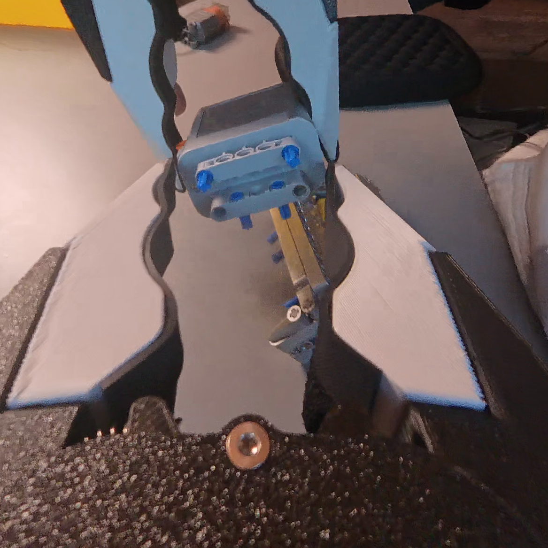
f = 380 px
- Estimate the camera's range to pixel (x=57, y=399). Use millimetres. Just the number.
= 64
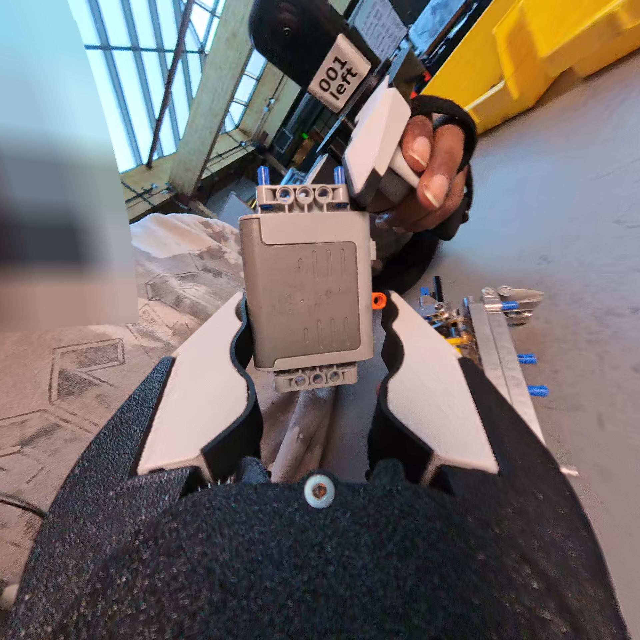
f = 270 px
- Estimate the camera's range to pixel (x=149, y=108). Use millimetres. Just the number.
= 4985
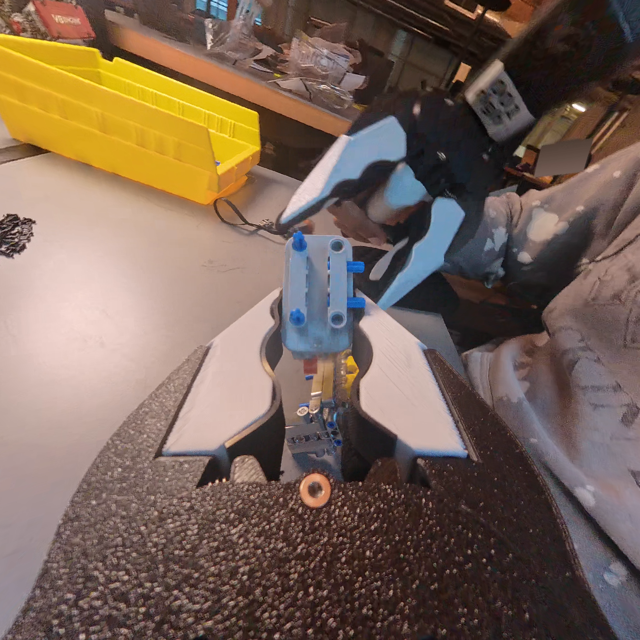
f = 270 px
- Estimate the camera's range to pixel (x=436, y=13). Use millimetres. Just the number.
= 4364
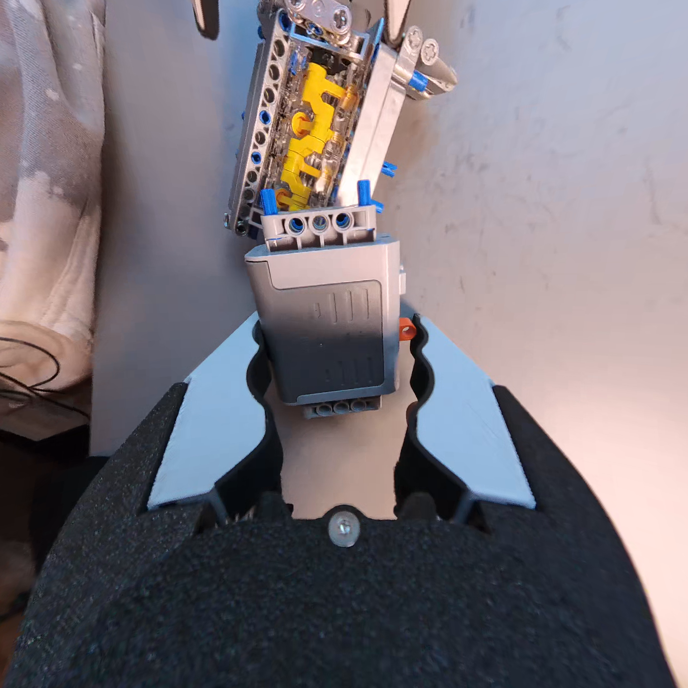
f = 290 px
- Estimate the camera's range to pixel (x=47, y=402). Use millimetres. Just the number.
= 241
